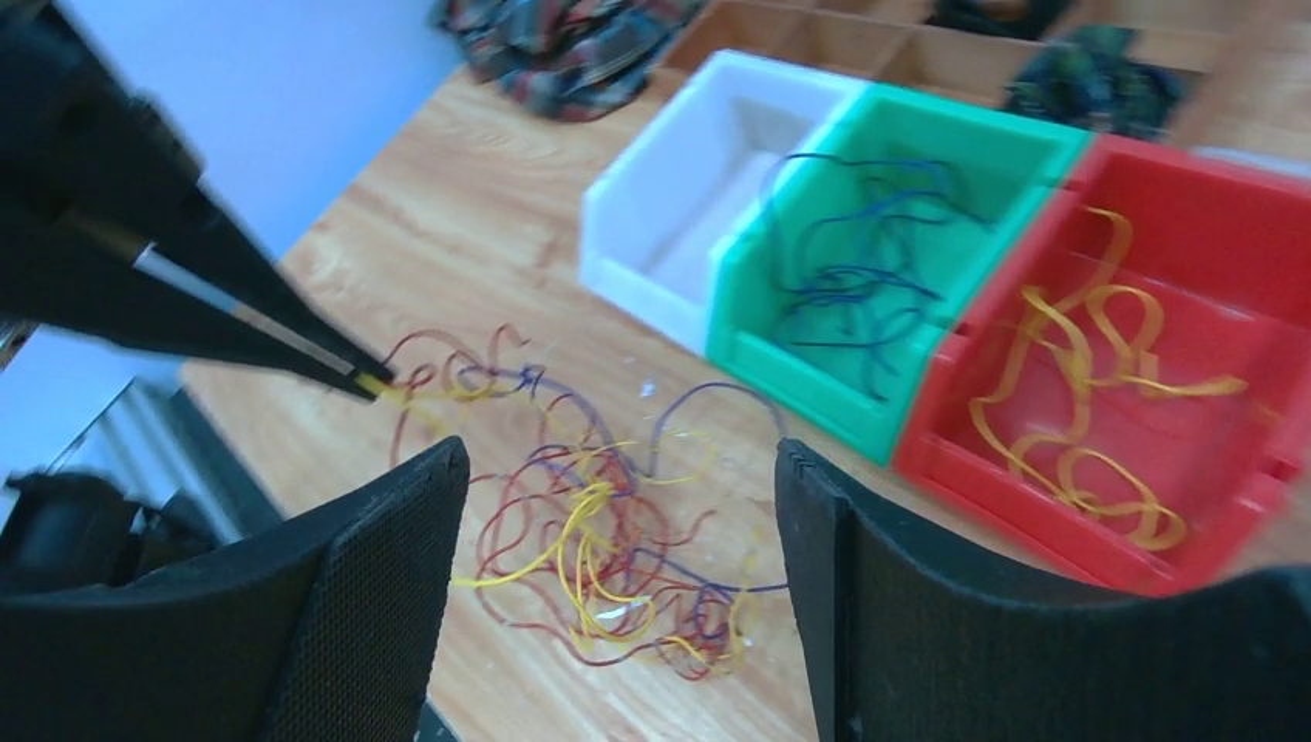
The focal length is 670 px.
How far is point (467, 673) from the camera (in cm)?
38.3
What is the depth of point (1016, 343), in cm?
34.3
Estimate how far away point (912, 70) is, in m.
0.46
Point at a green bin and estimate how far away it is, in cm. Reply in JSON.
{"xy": [804, 371], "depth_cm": 34.5}
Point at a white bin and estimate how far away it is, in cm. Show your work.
Position in the image: (642, 294)
Endpoints: (623, 310), (774, 60)
Size in the image = sqrt((774 - 623)^2 + (310 - 60)^2) = 292 px
Real size ≈ 18.6 cm
Distance = focal length * real size / size in the image = 670 * 18.6 / 292 = 42.7 cm
